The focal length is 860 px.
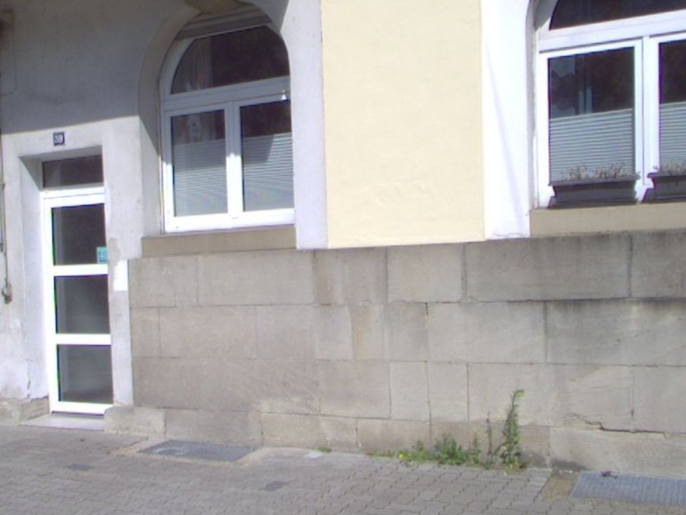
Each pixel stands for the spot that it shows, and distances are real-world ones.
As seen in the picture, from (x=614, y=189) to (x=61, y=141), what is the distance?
4788 mm

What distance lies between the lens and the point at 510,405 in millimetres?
6070

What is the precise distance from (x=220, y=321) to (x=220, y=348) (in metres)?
0.21

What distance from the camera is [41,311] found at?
8.18m

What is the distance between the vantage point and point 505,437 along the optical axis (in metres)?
6.08

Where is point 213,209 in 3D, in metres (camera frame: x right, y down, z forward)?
(-1.17, -0.41, 7.65)

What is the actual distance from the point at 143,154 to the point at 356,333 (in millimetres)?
2544

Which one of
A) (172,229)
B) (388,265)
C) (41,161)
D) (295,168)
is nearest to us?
(388,265)

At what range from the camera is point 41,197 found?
825 cm

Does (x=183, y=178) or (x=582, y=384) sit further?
(x=183, y=178)

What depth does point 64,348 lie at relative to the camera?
8399 millimetres

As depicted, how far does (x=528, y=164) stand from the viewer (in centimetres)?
620

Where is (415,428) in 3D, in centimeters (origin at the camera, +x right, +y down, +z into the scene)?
(52, 121, 633)

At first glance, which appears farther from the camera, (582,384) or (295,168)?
(295,168)

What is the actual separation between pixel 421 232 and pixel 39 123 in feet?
12.7

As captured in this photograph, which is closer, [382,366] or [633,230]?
[633,230]

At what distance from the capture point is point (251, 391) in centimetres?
685

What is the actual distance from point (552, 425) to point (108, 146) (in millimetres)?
4381

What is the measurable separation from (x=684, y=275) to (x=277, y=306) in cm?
288

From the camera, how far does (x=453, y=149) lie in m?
6.32

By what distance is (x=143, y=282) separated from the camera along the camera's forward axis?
7.25m

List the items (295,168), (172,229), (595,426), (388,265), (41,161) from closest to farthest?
(595,426) → (388,265) → (295,168) → (172,229) → (41,161)

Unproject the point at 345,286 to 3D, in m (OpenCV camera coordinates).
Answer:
(0.01, 0.21, 6.52)
